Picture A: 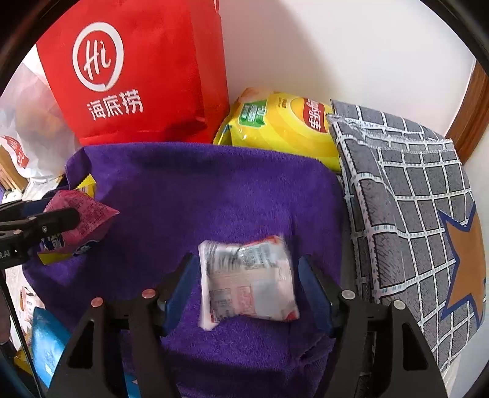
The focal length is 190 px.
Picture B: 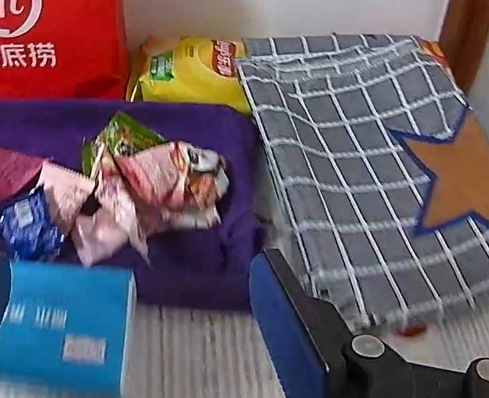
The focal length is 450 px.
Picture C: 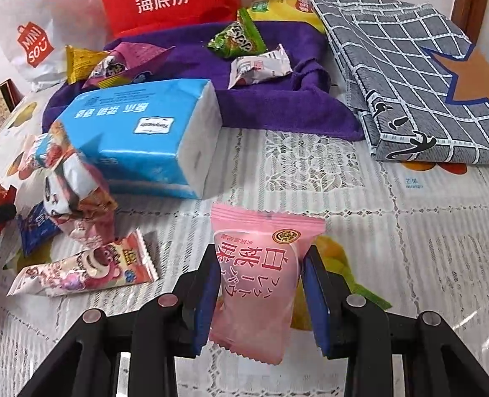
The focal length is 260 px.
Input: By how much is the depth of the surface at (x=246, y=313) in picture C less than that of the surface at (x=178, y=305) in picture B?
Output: 0.239 metres
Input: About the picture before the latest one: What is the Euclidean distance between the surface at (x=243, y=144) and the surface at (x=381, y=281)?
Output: 0.180 metres
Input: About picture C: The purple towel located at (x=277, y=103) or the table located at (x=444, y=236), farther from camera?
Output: the purple towel
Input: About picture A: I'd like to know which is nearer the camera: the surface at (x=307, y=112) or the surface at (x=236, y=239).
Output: the surface at (x=236, y=239)
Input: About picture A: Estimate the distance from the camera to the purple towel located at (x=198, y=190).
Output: 0.184 metres
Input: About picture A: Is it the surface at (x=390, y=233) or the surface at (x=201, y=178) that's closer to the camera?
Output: the surface at (x=390, y=233)
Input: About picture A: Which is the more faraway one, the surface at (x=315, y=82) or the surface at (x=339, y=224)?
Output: the surface at (x=315, y=82)
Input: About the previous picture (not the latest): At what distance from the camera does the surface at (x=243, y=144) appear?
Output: 0.425 metres
